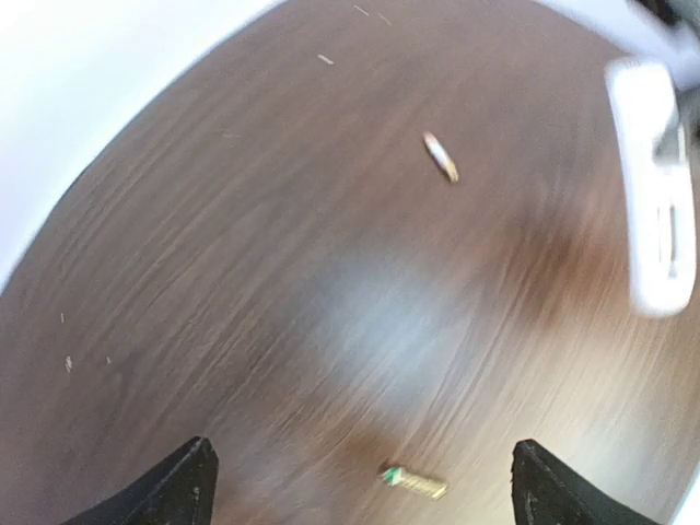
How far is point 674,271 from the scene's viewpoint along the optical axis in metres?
0.162

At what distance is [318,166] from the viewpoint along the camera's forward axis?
0.314 m

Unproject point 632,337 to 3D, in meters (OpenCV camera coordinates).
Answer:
(0.222, 0.052, 0.240)

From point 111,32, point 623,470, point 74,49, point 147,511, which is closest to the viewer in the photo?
point 147,511

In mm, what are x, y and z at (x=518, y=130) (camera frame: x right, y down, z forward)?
(151, -135, 309)

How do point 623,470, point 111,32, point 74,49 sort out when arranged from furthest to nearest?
point 111,32 > point 74,49 > point 623,470

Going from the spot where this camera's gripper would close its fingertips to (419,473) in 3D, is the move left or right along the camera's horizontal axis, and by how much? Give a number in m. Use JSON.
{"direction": "right", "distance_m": 0.041}

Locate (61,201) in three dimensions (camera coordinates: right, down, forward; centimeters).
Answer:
(-36.4, -8.8, 34.4)

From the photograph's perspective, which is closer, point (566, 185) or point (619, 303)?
point (619, 303)

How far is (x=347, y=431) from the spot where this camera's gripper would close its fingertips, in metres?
0.161

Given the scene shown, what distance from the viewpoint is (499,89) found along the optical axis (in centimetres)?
32.8

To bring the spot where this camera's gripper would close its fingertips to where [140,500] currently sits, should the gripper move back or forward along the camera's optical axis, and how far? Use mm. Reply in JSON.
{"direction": "back", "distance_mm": 35}

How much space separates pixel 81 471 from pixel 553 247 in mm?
468

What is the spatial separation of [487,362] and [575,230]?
0.138 m

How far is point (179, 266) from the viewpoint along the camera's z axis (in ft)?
0.975

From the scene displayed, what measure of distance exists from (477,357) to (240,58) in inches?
16.41

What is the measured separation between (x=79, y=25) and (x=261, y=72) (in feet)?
0.741

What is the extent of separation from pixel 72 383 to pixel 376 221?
12.88 inches

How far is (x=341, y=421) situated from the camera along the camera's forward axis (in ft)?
0.805

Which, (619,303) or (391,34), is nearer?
(619,303)

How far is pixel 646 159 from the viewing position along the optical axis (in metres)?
0.153

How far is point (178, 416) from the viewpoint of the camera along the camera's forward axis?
0.838 feet

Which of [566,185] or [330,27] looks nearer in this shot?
[566,185]

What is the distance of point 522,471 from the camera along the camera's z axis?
0.277 feet

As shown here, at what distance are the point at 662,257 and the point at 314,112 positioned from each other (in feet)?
1.038

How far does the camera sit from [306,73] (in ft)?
1.173

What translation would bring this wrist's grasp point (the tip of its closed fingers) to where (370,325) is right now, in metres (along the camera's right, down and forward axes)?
(0.007, -0.015, 0.172)
